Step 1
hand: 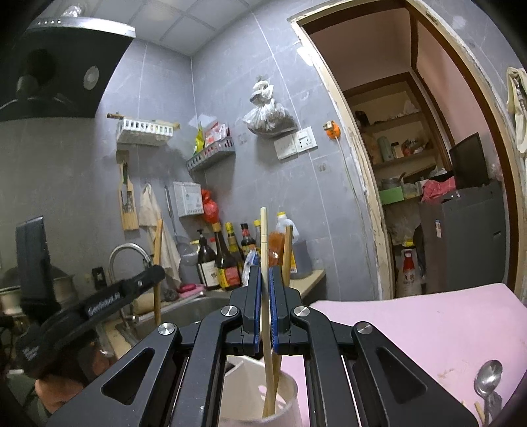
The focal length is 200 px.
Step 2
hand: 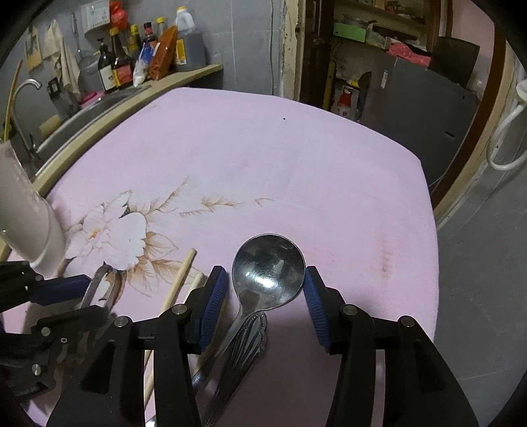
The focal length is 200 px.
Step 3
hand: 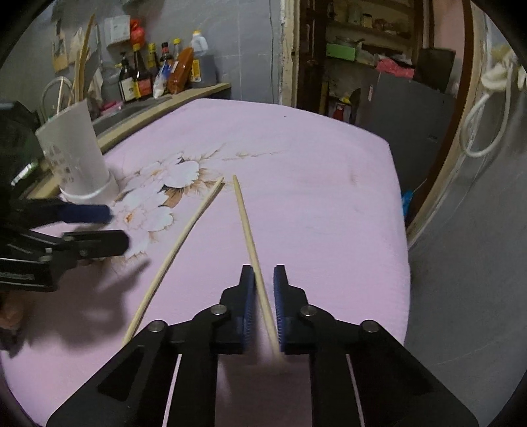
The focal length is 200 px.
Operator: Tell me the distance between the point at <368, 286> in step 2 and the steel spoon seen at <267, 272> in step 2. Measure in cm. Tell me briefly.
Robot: It's about 6.7 centimetres.
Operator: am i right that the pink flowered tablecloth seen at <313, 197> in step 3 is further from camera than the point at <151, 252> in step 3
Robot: Yes.
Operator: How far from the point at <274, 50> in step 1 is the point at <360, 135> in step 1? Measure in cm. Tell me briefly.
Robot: About 61.1 centimetres apart.
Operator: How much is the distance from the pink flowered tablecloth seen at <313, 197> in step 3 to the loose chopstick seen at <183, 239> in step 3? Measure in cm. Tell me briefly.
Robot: Somewhere around 12.6 centimetres.
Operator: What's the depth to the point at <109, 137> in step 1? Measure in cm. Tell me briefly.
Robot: The point at <109, 137> in step 1 sits about 64.2 centimetres away.
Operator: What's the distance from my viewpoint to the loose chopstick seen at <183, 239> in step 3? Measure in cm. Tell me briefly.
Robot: I'd estimate 16.0 centimetres.
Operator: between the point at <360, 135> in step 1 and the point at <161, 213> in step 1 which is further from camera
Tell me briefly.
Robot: The point at <161, 213> in step 1 is further away.
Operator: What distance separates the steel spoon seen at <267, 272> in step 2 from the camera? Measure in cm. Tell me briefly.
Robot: I'd say 11.3 centimetres.
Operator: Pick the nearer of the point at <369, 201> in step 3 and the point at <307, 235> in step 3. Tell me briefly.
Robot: The point at <307, 235> in step 3 is in front.
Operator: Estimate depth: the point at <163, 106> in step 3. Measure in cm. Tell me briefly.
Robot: Close to 47.6 centimetres.
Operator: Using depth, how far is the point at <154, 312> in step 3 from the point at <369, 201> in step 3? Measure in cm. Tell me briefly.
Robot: Straight line: 21.6 centimetres.
